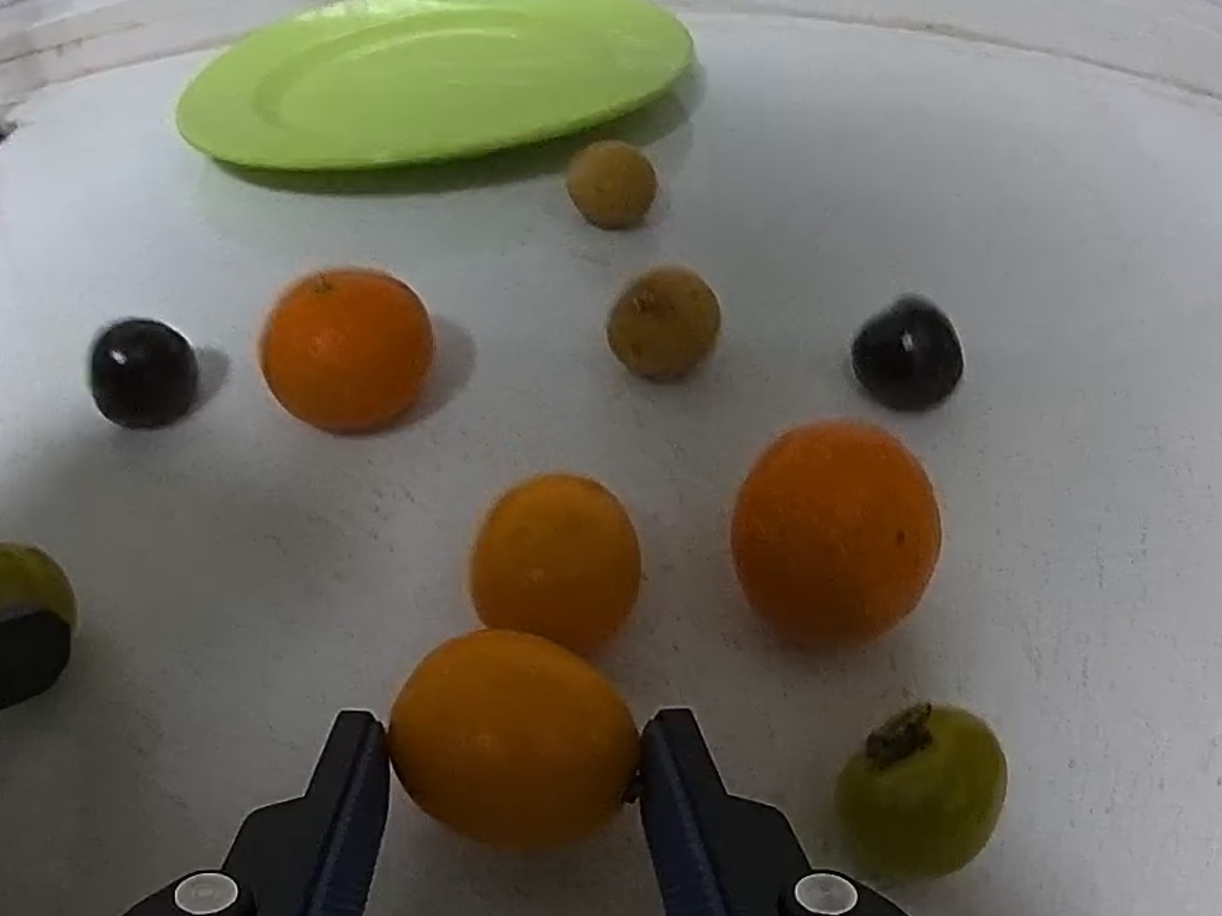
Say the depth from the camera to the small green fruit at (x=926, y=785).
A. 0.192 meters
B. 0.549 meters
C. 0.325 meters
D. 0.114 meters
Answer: D
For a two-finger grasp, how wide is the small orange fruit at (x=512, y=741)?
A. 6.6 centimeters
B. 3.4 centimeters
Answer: B
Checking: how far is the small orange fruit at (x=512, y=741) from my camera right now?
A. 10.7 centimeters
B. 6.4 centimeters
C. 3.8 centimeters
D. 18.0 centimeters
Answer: A
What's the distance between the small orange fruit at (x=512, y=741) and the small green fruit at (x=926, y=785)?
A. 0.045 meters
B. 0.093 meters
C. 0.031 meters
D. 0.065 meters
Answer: D
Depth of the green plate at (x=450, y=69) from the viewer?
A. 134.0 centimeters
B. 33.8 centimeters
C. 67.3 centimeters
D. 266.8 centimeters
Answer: B
